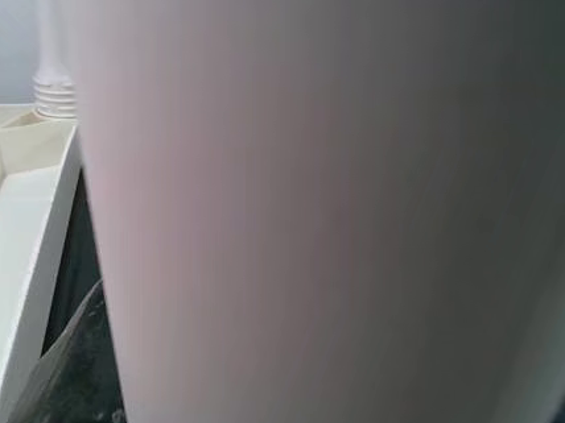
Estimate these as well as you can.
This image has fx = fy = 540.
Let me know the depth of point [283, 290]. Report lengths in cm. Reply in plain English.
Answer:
I'd estimate 5.4 cm.
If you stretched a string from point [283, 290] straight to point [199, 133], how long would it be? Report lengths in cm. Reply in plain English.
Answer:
Around 1.8 cm.
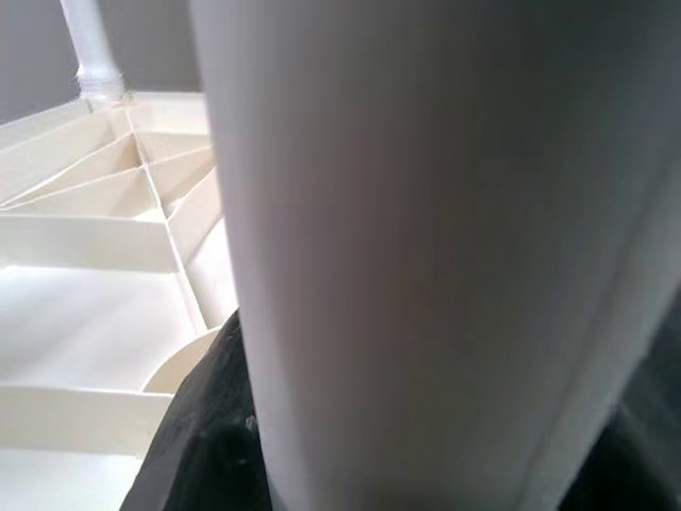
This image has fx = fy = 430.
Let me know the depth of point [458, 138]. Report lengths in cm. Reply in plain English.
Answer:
I'd estimate 4.3 cm.
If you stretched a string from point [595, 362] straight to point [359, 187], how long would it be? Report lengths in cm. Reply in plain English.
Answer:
Around 4.0 cm.
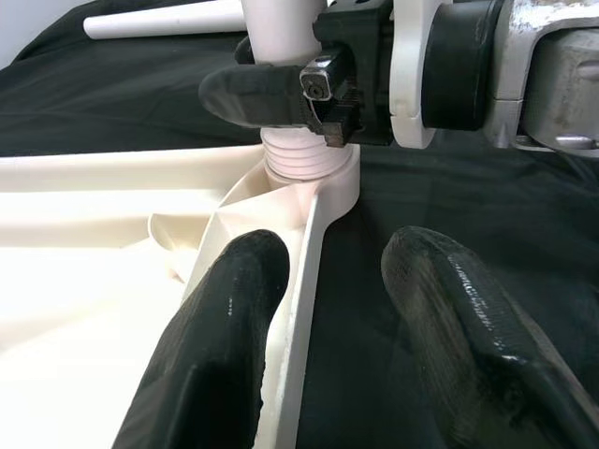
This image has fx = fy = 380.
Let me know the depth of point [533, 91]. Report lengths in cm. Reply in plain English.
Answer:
I'd estimate 12.4 cm.
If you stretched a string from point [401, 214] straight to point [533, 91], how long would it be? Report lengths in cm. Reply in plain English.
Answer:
Around 13.4 cm.
